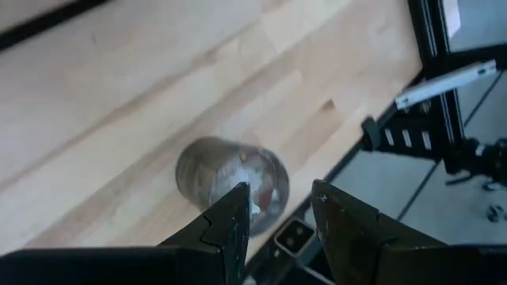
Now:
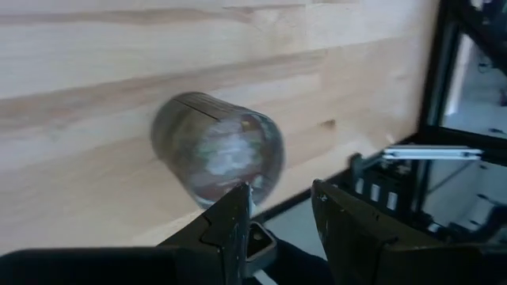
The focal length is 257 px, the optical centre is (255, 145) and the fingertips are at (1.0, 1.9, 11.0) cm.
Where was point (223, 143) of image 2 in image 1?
[232, 180]
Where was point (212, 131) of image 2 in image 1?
[220, 175]
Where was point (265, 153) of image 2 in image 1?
[271, 169]
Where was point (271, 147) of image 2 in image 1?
[273, 164]
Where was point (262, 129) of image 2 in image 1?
[259, 153]
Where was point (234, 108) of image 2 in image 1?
[230, 149]
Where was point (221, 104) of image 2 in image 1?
[219, 146]
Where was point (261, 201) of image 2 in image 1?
[283, 209]
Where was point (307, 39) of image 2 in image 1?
[273, 46]
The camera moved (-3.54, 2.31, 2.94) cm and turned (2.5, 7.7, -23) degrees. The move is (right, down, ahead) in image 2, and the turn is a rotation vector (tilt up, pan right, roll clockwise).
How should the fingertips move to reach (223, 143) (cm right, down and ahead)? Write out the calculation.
Same point in image 1: (232, 180)
Lens distortion: small
Corrected for the turn = (232, 180) rotated by (-2.5, -7.7, 23) degrees = (183, 173)
Parallax in x = 183 - 223 = -40 px
Pixels from centre = 183 - 255 = -72 px
Depth = (focal length * move right - pixels from centre * move ahead) / parallax = (257 * (-3.54) - (-72) * 2.94) / (-40) = (-909.78 - (-211.68)) / (-40) = -698.1 / (-40) = 17.5 cm
Right of the camera = (x - centre x) * depth / focal length = (223 - 255) * 17.5 / 257 = -2.2 cm
Down from the camera = (y - centre y) * depth / focal length = (143 - 145) * 17.5 / 257 = -0.1 cm
Offset = (right, down, depth) - fingertips = (-2.2, -0.1, 17.5) - (1.0, 1.9, 11.0) = (-3.2, -2.0, 6.5) cm
Would closing now pinch that exact spot? no
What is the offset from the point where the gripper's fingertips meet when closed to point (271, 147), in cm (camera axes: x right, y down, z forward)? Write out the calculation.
Same point in image 1: (273, 164)
Lens distortion: small
Corrected for the turn = (273, 164) rotated by (-2.5, -7.7, 23) degrees = (228, 174)
Parallax in x = 228 - 271 = -43 px
Pixels from centre = 228 - 255 = -27 px
Depth = (focal length * move right - pixels from centre * move ahead) / parallax = (257 * (-3.54) - (-27) * 2.94) / (-43) = (-909.78 - (-79.38)) / (-43) = -830.4 / (-43) = 19.3 cm
Right of the camera = (x - centre x) * depth / focal length = (271 - 255) * 19.3 / 257 = 1.2 cm
Down from the camera = (y - centre y) * depth / focal length = (147 - 145) * 19.3 / 257 = 0.2 cm
Offset = (right, down, depth) - fingertips = (1.2, 0.2, 19.3) - (1.0, 1.9, 11.0) = (0.2, -1.7, 8.3) cm
Would closing now pinch that exact spot? no
